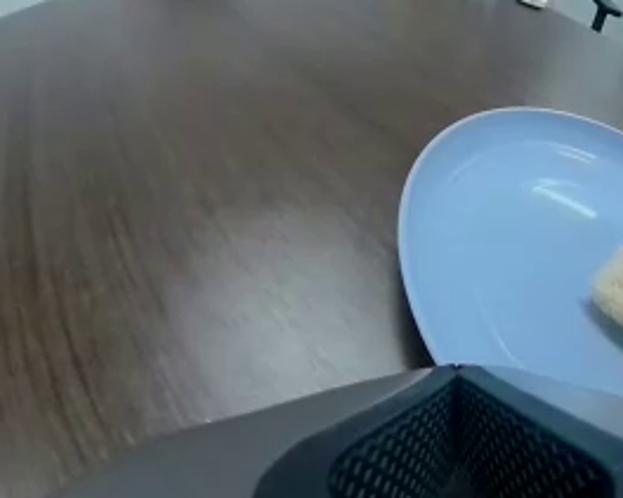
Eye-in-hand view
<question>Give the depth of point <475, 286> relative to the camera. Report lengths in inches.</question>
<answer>6.3 inches</answer>
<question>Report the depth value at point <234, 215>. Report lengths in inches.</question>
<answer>8.0 inches</answer>
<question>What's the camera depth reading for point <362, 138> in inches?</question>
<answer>9.4 inches</answer>
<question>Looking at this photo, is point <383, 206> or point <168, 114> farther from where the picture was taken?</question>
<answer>Point <168, 114></answer>
